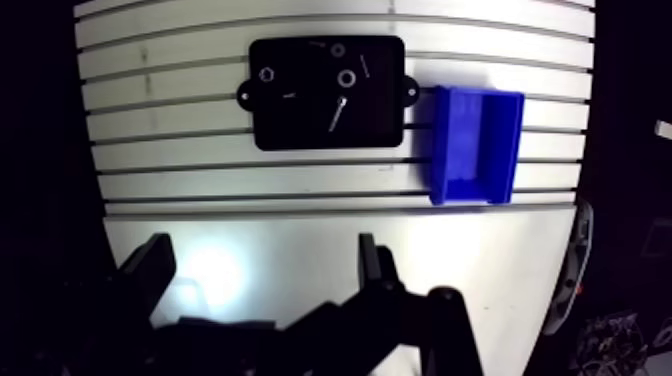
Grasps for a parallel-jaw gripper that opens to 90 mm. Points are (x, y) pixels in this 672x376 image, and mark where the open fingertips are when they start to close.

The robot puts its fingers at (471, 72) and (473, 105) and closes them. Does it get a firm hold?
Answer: Yes

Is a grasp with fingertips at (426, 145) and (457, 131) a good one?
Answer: Yes

